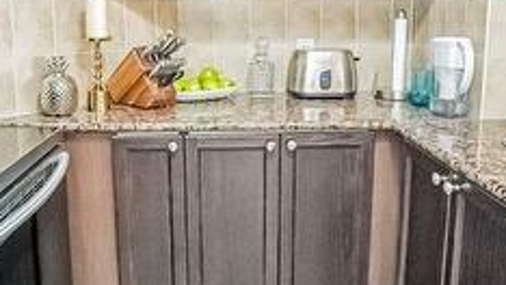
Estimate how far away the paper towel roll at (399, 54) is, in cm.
204.3
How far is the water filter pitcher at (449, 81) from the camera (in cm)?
170.6
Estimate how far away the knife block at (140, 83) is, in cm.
191.0
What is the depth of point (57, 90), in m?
1.76
